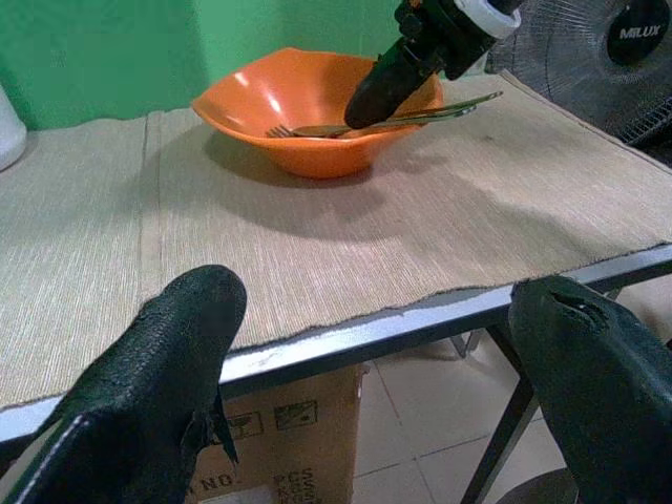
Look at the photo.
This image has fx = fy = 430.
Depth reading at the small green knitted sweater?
Small green knitted sweater not visible.
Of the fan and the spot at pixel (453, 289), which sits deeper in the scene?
The fan.
